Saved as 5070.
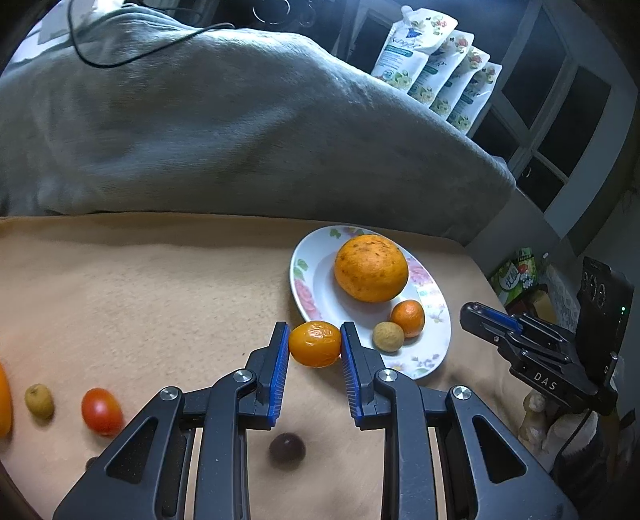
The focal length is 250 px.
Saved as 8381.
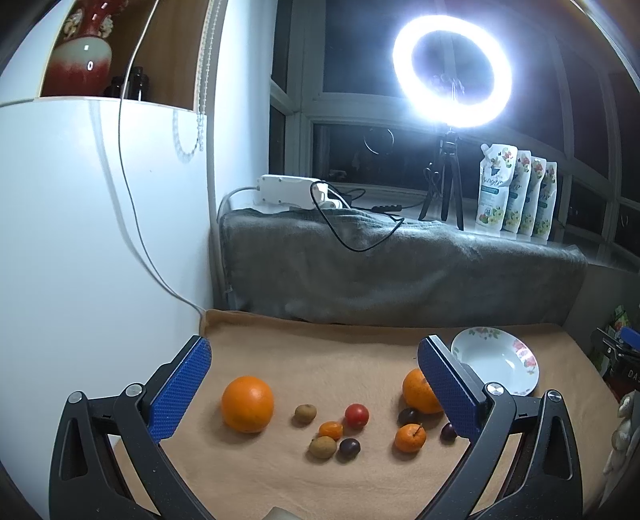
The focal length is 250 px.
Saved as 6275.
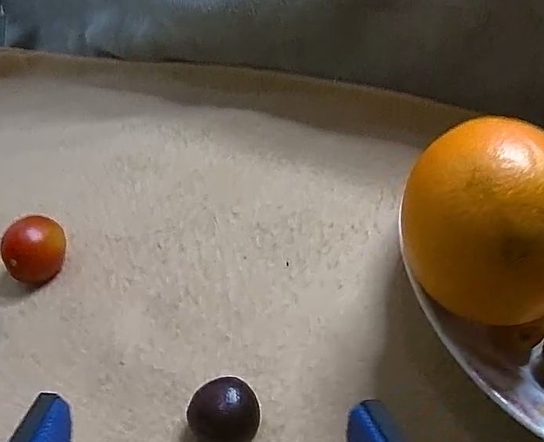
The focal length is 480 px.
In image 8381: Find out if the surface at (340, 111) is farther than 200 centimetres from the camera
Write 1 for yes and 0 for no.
0

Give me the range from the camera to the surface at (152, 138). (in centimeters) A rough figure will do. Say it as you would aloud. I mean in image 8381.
Twenty-three centimetres.

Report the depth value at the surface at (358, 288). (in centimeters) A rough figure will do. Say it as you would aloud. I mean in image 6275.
Nineteen centimetres.

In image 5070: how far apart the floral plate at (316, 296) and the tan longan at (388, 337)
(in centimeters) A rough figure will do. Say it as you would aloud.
Seven centimetres.

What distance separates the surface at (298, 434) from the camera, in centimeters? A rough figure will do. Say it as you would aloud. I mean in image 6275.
Fifteen centimetres.

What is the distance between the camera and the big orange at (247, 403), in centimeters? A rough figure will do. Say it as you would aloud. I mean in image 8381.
Twenty-three centimetres.

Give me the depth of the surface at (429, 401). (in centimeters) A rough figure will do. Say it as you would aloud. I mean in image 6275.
Fifteen centimetres.

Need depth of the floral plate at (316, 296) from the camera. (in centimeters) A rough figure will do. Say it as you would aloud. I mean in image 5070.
Twenty-one centimetres.

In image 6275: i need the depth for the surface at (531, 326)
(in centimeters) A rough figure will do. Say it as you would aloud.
Fifteen centimetres.

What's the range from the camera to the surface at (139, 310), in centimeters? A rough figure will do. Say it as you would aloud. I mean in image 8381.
Twenty-five centimetres.

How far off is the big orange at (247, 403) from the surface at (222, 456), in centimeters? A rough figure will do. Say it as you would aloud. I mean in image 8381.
Eight centimetres.

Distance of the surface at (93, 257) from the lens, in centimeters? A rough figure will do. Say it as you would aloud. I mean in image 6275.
Twenty-one centimetres.

